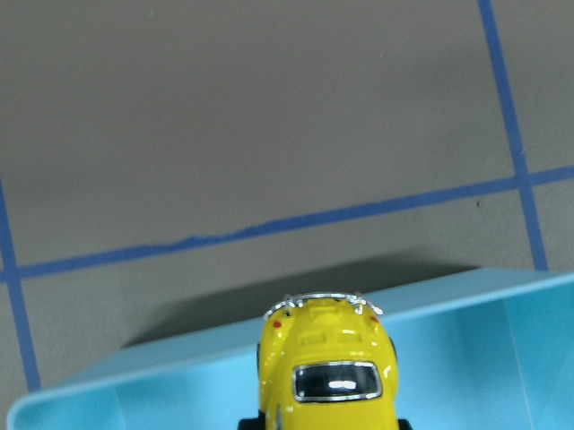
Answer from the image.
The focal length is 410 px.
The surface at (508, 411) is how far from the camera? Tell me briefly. The camera depth at the surface at (508, 411) is 31.1 centimetres.
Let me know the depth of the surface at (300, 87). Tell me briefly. The camera depth at the surface at (300, 87) is 31.4 centimetres.
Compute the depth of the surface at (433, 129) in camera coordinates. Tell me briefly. The depth of the surface at (433, 129) is 31.5 centimetres.
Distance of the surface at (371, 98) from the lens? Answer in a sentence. From where the picture was taken, the surface at (371, 98) is about 31.5 centimetres away.
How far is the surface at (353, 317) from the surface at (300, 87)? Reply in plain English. Straight-line distance, the surface at (353, 317) to the surface at (300, 87): 21.7 centimetres.
